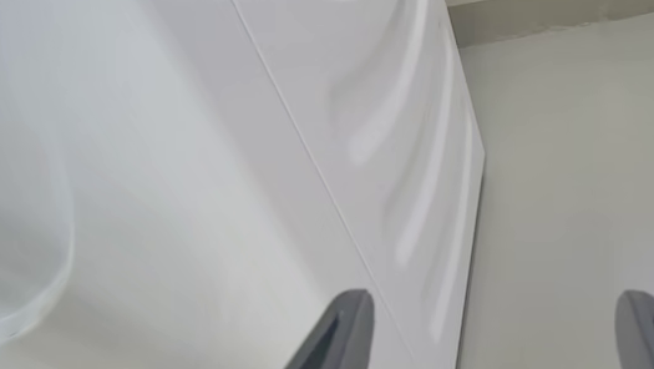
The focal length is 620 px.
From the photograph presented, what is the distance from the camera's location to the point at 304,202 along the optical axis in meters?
0.32

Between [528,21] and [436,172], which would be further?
[528,21]

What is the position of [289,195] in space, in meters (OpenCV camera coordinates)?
(-0.016, 0.005, 0.308)

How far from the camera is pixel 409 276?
442 mm

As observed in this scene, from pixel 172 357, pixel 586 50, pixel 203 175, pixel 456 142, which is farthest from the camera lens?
pixel 586 50

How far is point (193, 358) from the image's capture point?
0.40 meters

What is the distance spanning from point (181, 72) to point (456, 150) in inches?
15.51

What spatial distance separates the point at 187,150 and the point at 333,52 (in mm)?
123

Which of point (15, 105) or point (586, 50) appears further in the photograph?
point (586, 50)

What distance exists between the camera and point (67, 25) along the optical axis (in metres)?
0.26

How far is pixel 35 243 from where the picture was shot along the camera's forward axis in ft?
1.23

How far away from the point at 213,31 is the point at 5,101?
0.334ft

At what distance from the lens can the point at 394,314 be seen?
0.40 m

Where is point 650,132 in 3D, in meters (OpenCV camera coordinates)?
(0.374, -0.062, 0.663)

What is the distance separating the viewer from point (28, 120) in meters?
0.31

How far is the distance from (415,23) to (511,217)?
246mm

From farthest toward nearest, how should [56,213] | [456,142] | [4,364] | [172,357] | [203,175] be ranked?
[456,142] > [4,364] > [172,357] > [56,213] > [203,175]

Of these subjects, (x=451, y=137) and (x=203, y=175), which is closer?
(x=203, y=175)

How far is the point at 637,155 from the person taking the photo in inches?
25.25

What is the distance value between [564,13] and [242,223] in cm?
77.3

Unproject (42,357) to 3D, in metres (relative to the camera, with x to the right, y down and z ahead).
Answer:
(-0.176, 0.110, 0.439)

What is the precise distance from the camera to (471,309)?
1.875 feet

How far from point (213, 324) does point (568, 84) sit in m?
0.63
